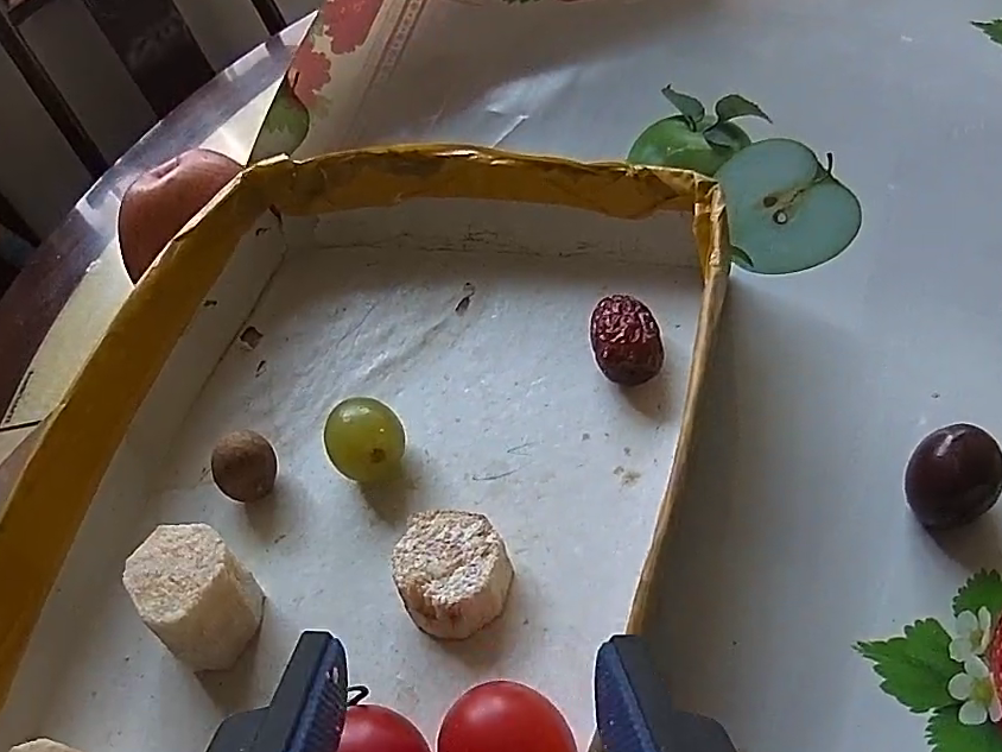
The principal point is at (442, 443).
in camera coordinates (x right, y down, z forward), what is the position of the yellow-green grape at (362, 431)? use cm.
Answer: (-2.9, -1.0, 21.1)
